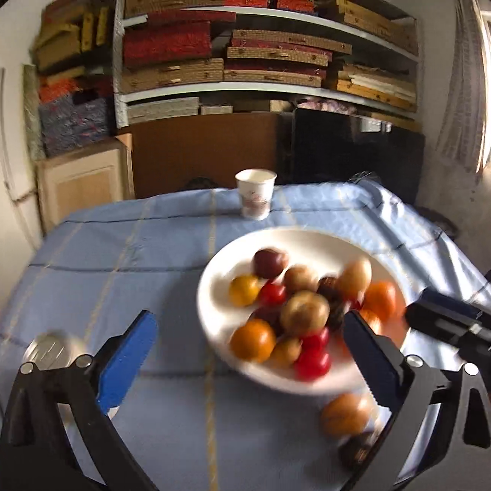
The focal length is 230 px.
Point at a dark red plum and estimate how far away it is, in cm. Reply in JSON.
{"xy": [270, 261], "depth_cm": 26.2}
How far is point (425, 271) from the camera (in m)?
0.31
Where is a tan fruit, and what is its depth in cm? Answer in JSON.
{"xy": [345, 414], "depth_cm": 14.1}
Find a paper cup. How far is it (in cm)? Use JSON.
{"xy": [255, 193], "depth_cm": 41.3}
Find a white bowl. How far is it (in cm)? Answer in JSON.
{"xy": [313, 242], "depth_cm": 35.1}
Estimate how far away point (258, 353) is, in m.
0.18
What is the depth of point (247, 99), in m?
1.11
